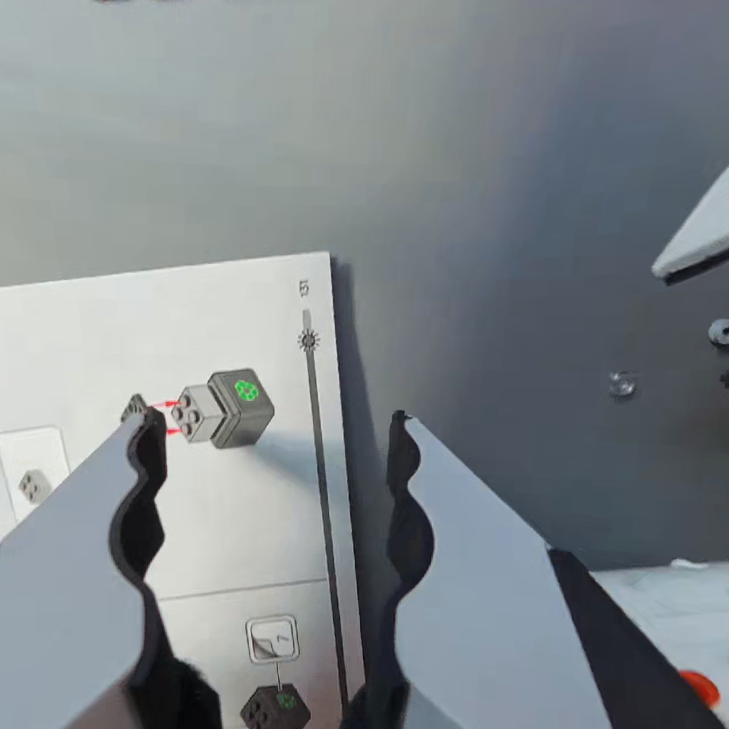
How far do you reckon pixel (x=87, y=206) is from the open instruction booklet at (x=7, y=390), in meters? 0.053 meters
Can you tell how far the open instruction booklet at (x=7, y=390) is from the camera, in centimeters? 14.7 centimeters
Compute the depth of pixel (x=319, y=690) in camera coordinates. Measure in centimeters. 17.5 centimeters
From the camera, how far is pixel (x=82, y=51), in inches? 5.8 inches
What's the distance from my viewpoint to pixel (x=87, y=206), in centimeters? 15.1 centimeters
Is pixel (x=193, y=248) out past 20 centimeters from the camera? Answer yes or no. no
